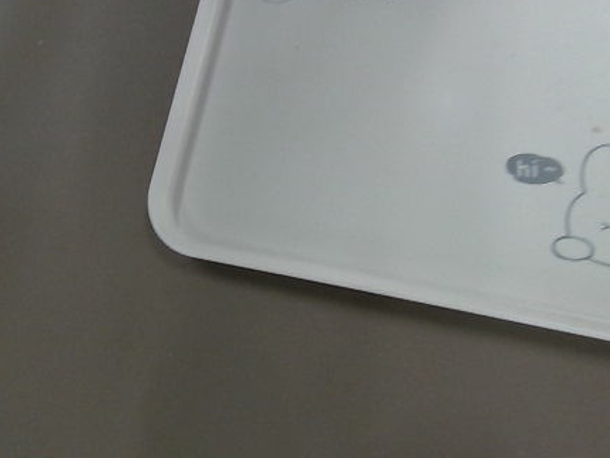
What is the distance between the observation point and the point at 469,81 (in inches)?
14.39

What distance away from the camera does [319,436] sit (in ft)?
1.19

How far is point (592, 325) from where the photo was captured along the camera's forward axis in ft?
1.07

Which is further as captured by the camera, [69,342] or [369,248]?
[69,342]

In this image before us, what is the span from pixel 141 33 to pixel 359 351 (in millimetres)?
233

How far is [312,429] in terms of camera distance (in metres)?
0.36

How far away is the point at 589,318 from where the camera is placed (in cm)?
32.9

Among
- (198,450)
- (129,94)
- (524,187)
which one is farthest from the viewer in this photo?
(129,94)

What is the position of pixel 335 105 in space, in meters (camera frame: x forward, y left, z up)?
(0.378, -0.018, 0.072)

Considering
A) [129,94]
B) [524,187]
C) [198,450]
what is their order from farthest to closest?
[129,94] > [198,450] > [524,187]

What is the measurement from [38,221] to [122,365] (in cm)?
10.2

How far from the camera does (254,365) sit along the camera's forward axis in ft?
1.21

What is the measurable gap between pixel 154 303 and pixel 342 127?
0.15 metres

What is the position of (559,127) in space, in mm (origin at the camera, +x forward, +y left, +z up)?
(349, -137, 54)

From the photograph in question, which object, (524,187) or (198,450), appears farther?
(198,450)

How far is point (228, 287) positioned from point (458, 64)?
0.18m

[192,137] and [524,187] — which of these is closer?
[524,187]

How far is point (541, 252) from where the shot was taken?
0.34 meters

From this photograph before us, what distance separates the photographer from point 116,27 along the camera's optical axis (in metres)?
0.40

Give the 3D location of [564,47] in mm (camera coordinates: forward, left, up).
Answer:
(355, -143, 100)

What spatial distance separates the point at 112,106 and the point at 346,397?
0.726ft

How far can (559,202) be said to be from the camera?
343 millimetres
